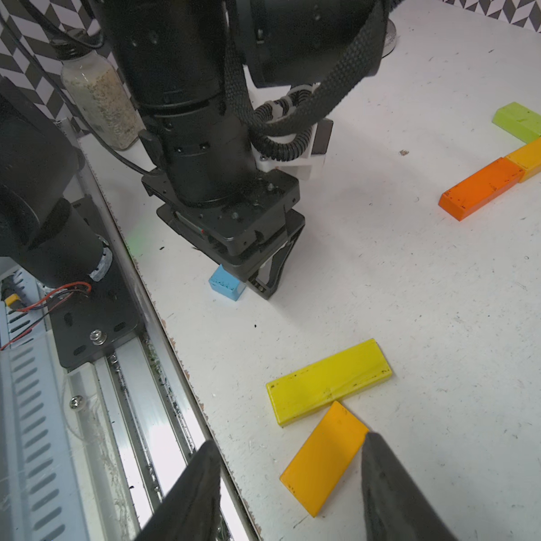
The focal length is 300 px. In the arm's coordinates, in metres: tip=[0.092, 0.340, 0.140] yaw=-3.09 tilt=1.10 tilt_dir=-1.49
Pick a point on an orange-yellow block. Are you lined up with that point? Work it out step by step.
Orange-yellow block: at (326, 457)
Where the gripper would land if lowered straight down: (288, 487)
Gap right in the image: about 0.025 m
Gap up in the image: about 0.015 m
Image right, in the arm's axes = (cos(yaw), sin(yaw)) = (cos(-3.09), sin(-3.09)) = (-0.999, -0.052)
Image up, in the arm's axes = (-sin(yaw), cos(yaw)) = (0.052, -0.999)
Move = gap right * image right + gap up * image up = 0.025 * (-0.999, -0.052) + 0.015 * (0.052, -0.999) = (-0.024, -0.016) m
Target = tip + move = (0.092, 0.340) + (-0.024, -0.016) = (0.068, 0.324) m
Distance to move = sqrt((-0.024)^2 + (-0.016)^2) = 0.029 m
Lined up (within 0.02 m)? 0.029 >= 0.02, so no
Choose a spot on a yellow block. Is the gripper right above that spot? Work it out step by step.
Yellow block: at (328, 382)
Where the gripper would land if lowered straight down: (288, 487)
Gap right in the image: about 0.032 m
Gap up in the image: about 0.059 m
Image right, in the arm's axes = (cos(yaw), sin(yaw)) = (cos(-3.09), sin(-3.09)) = (-0.999, -0.052)
Image up, in the arm's axes = (-sin(yaw), cos(yaw)) = (0.052, -0.999)
Move = gap right * image right + gap up * image up = 0.032 * (-0.999, -0.052) + 0.059 * (0.052, -0.999) = (-0.029, -0.061) m
Target = tip + move = (0.092, 0.340) + (-0.029, -0.061) = (0.063, 0.279) m
Distance to move = sqrt((-0.029)^2 + (-0.061)^2) = 0.068 m
Lined up (within 0.02 m)? 0.068 >= 0.02, so no
